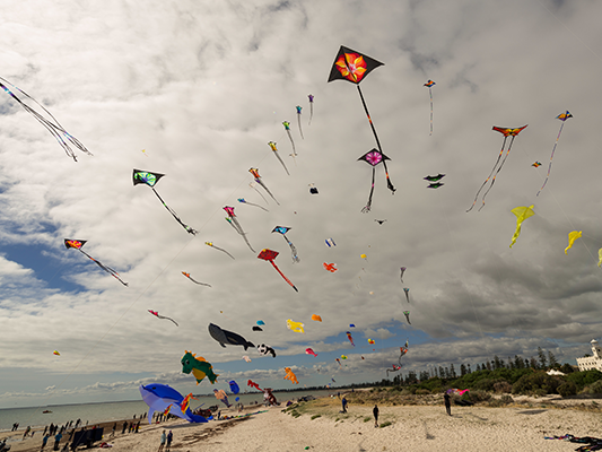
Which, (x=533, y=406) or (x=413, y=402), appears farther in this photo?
(x=413, y=402)

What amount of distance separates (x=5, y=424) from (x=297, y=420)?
3974 inches

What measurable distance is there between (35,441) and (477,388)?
5344cm

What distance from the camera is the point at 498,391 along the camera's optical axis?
30746 mm

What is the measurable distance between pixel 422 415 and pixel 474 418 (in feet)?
13.8

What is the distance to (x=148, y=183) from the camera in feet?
55.2

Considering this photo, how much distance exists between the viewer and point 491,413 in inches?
746

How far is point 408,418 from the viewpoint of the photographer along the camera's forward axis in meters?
20.3

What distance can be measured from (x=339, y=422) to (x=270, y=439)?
227 inches

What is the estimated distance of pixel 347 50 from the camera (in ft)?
28.9

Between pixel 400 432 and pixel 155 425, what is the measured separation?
1652 inches

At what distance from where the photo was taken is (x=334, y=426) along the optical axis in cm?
2343

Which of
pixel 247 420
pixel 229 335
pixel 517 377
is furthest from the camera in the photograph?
pixel 247 420

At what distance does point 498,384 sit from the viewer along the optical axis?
104 feet

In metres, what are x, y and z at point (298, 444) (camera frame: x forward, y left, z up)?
(19.34, -0.27, -14.04)

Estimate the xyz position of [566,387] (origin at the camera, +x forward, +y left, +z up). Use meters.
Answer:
(23.06, -24.76, -14.88)

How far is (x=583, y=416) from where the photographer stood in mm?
14314

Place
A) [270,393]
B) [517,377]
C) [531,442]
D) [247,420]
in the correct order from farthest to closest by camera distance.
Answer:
[270,393] → [247,420] → [517,377] → [531,442]

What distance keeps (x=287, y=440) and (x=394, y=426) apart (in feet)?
25.5

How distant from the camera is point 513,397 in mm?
27220

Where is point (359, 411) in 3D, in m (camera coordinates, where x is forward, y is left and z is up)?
(28.36, -6.29, -18.21)

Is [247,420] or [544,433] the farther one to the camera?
[247,420]
